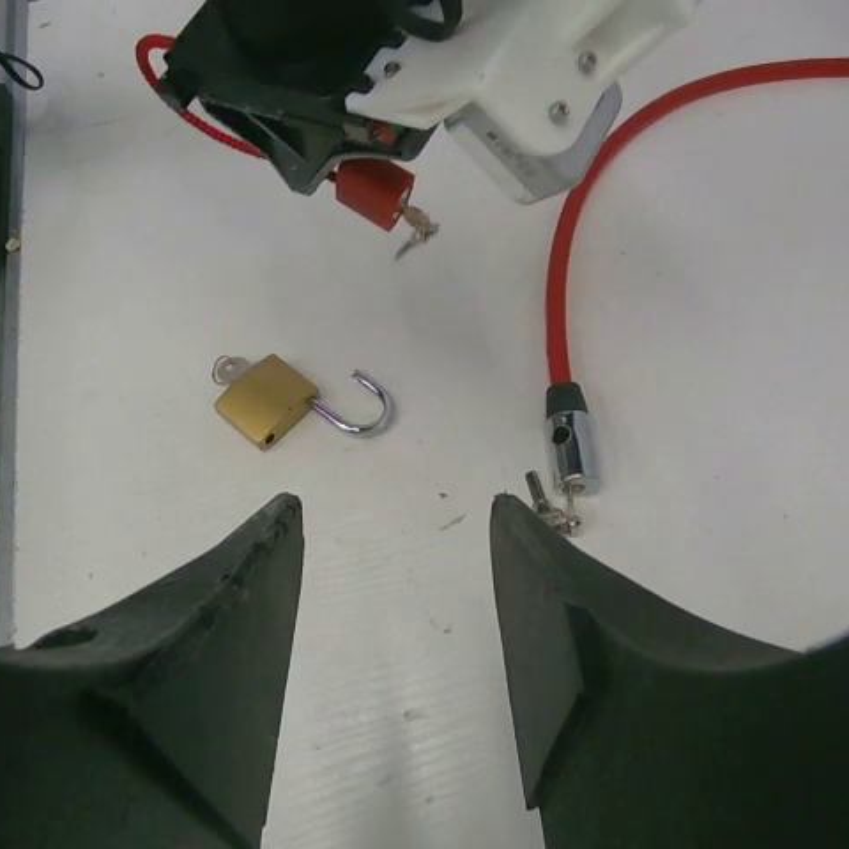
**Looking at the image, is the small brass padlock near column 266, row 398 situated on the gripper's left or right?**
Hmm, left.

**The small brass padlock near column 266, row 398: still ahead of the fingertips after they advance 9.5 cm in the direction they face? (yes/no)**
yes

